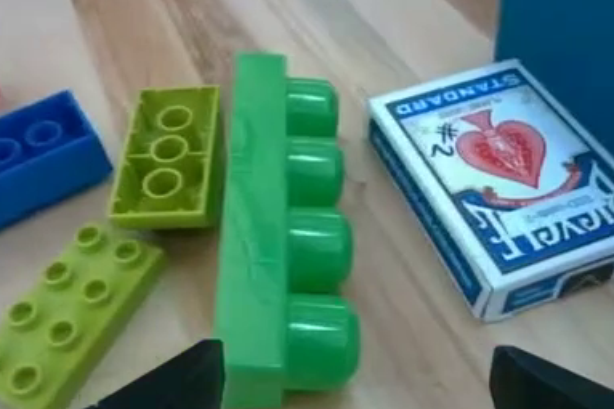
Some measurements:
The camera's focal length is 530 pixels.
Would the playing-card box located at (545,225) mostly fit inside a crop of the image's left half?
no
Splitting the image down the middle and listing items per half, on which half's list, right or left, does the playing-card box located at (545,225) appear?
right
